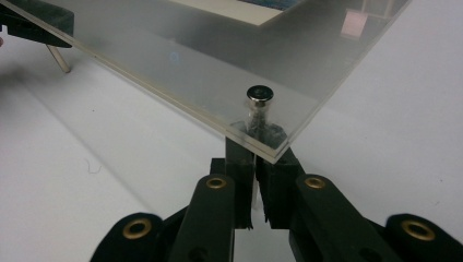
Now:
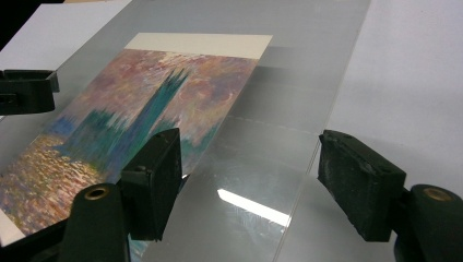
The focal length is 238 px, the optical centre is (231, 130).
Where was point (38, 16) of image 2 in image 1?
out of view
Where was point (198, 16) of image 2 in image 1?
out of view
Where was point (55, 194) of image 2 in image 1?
out of view
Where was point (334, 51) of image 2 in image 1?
out of view
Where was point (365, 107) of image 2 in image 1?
[430, 19]
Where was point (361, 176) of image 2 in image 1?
on the gripper
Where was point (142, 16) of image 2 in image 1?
out of view
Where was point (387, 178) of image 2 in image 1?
on the gripper
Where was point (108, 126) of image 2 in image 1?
out of view
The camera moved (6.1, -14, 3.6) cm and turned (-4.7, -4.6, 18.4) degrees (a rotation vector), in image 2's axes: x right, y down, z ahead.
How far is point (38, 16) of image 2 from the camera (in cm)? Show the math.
Same point in image 1: out of view, so can't triangulate
Depth by eye ≈ 41.4 cm
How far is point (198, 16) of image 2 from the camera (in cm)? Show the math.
Same point in image 1: out of view, so can't triangulate
Depth by eye ≈ 23.0 cm
